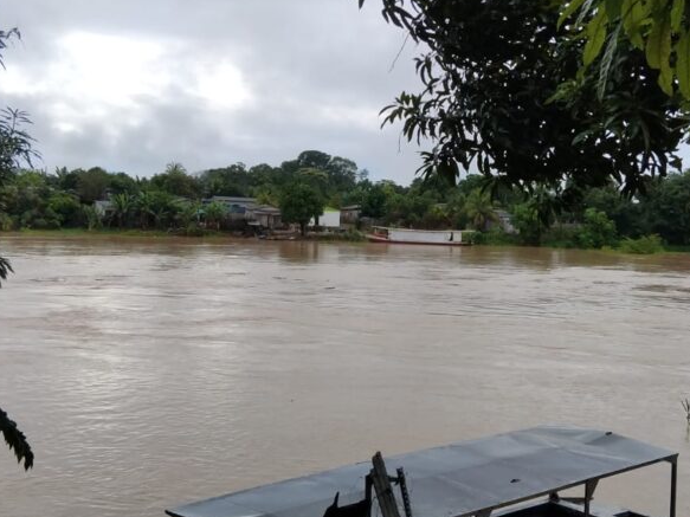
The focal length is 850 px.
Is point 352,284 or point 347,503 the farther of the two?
point 352,284

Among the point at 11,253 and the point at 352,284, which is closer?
the point at 352,284

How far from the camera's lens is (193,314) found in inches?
794

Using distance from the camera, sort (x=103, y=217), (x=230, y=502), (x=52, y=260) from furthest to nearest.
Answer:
(x=103, y=217) > (x=52, y=260) > (x=230, y=502)

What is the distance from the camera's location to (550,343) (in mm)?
17074

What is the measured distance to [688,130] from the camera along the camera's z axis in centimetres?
294

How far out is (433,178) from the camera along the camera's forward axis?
309cm

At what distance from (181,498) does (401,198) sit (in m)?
47.0

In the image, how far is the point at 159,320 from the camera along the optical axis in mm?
19113

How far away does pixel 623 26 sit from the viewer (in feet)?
5.37

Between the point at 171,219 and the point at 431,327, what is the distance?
3486 cm

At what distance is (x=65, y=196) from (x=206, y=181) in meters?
12.2

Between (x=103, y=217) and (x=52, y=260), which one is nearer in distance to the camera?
(x=52, y=260)

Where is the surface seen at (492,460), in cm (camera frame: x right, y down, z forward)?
(94, 128, 534)

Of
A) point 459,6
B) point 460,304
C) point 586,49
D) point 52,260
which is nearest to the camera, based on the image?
point 586,49

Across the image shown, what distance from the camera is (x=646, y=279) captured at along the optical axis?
3177 cm

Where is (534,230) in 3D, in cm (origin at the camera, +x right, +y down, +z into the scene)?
(1100, -165, 4894)

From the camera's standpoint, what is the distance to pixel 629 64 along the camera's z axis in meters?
2.67

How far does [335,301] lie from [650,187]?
19920 mm

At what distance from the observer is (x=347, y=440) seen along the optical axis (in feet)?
33.8

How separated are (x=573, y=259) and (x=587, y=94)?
41.4 m

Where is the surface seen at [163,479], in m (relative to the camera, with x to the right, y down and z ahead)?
(-1.86, 2.29, 8.91)

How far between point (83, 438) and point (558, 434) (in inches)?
251
